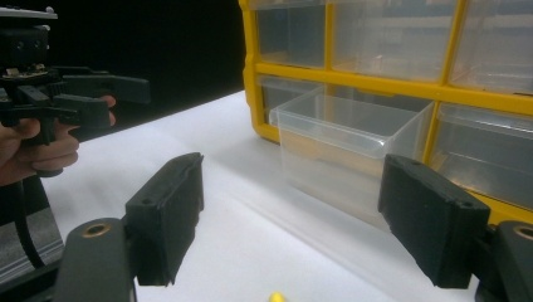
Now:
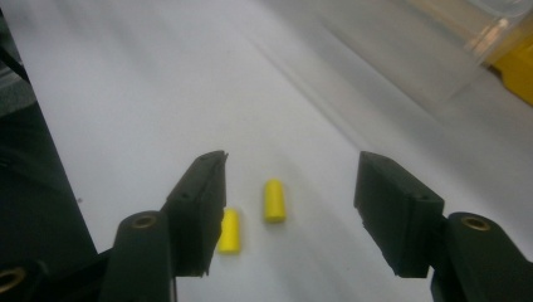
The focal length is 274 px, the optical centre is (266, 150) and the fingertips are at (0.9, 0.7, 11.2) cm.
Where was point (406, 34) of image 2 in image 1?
[348, 182]
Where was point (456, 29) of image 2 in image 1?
[374, 173]
